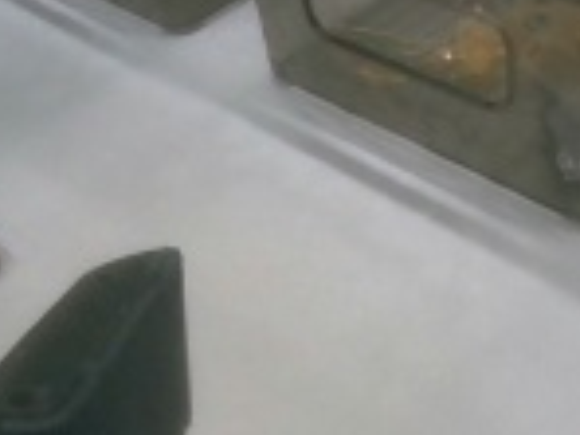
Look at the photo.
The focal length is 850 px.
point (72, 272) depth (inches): 10.8
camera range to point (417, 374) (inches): 8.8
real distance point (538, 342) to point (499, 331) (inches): 0.4
